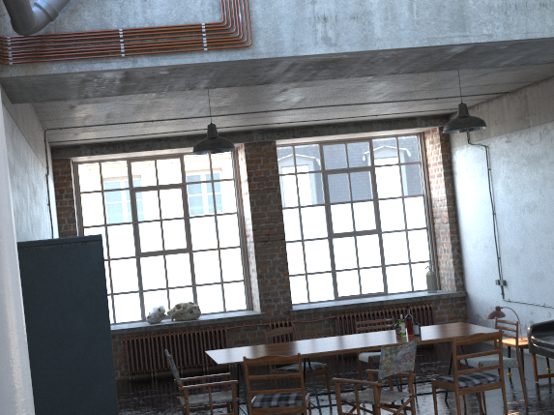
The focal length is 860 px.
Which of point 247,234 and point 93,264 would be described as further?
point 247,234

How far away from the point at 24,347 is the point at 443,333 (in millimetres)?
7426

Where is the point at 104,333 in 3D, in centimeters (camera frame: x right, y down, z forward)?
(-106, 78, 521)

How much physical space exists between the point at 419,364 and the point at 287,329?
3079 mm

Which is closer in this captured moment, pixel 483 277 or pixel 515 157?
pixel 515 157

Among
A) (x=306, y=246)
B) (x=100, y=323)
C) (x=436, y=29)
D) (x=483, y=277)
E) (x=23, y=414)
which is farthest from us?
(x=306, y=246)

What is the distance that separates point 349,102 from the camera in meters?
12.3

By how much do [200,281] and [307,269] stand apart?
194cm

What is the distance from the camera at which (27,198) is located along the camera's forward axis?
7466 millimetres

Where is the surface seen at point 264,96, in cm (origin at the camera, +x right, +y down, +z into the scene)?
(-16, -140, 1085)

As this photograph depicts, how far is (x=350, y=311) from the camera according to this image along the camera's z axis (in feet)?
48.4

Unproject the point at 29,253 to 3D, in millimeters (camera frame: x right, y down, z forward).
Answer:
(-1513, 285, 5133)

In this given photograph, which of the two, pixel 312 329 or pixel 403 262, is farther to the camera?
pixel 403 262

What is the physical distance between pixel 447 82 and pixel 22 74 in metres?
7.01

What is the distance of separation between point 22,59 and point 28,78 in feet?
0.53

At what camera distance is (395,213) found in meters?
15.8

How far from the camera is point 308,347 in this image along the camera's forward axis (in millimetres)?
9433

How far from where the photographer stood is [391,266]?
1575cm

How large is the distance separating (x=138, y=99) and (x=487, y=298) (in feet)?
23.7

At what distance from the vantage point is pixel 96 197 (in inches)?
579

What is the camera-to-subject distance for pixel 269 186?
14557 mm

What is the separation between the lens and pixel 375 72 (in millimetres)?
7163

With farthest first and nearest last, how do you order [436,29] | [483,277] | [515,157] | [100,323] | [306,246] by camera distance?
[306,246] → [483,277] → [515,157] → [436,29] → [100,323]
